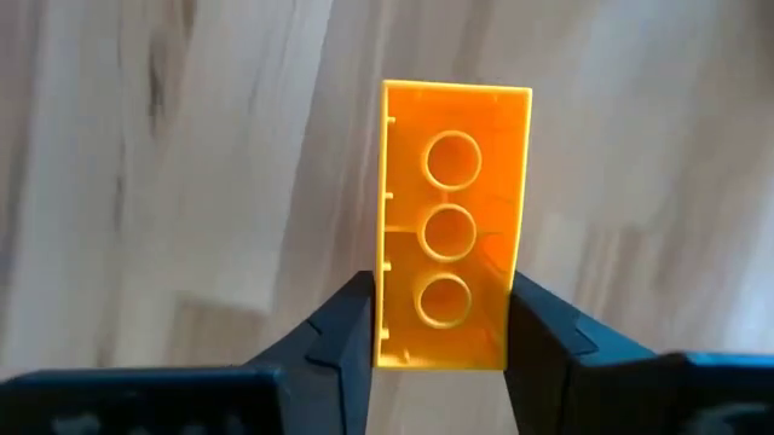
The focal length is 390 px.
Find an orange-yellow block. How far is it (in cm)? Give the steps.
Location: (455, 126)
Edges: (440, 368), (457, 84)
Span in pixels = sqrt((457 - 440)^2 + (368 - 84)^2) = 285 px
Actual span ≈ 6.3 cm
Depth = focal length * actual span / span in pixels = 390 * 6.3 / 285 = 8.6 cm
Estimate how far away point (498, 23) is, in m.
0.14
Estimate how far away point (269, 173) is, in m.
0.14
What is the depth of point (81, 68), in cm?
13.4
